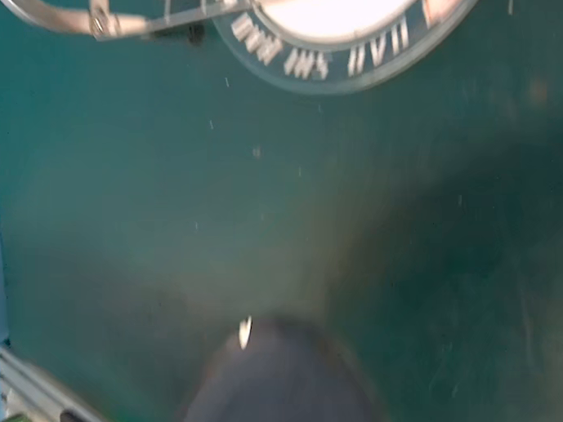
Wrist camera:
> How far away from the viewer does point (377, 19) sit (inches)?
10.9 inches
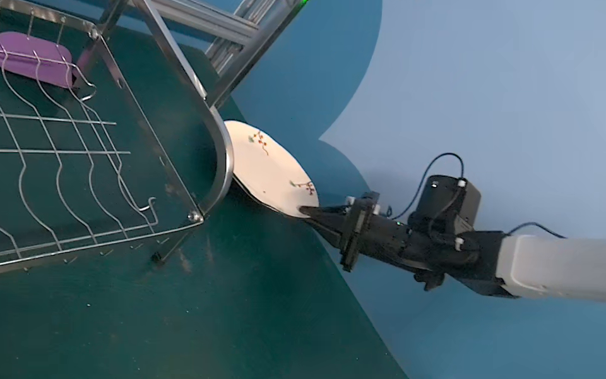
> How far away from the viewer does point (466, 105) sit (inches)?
28.7 inches
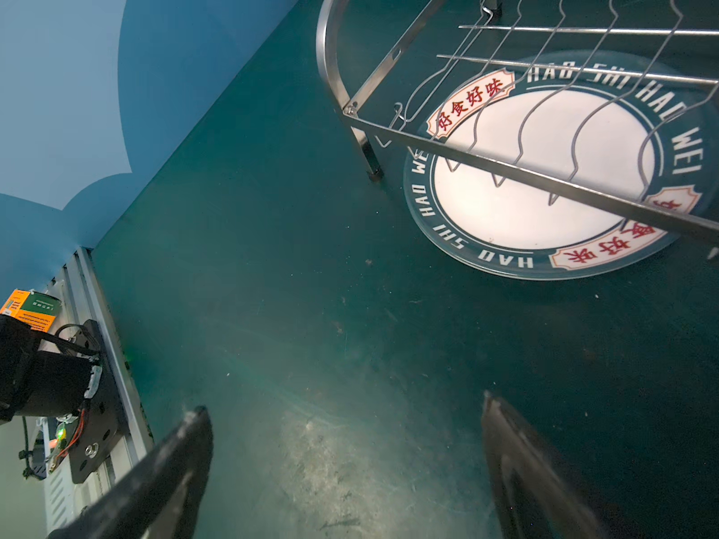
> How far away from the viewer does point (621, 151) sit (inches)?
8.8 inches
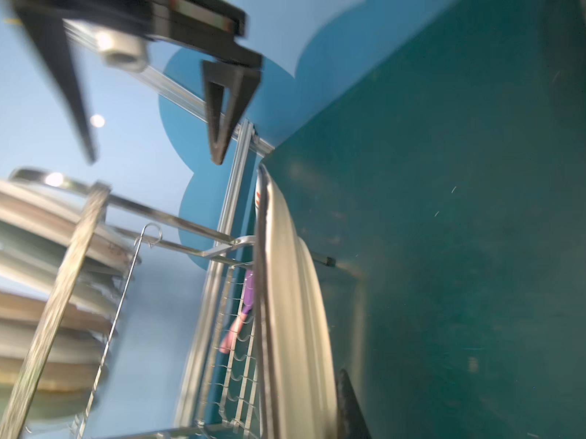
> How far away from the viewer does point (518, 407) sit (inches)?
7.4 inches
